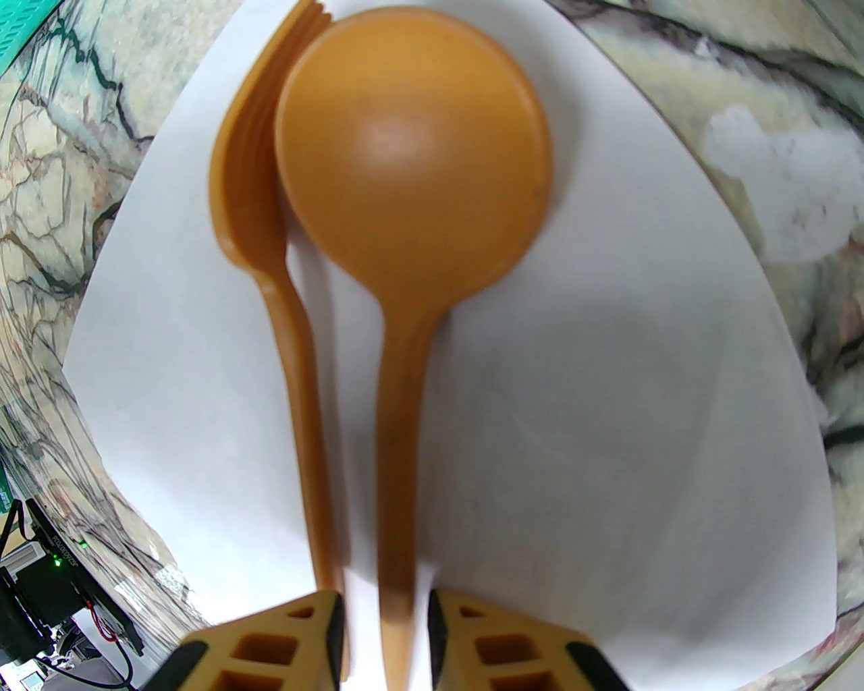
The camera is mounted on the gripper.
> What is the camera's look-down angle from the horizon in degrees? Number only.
62
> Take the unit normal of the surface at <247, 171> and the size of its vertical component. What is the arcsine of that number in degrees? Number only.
11
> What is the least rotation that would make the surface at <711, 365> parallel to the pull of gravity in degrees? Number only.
88
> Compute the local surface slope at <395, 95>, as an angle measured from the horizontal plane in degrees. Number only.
10
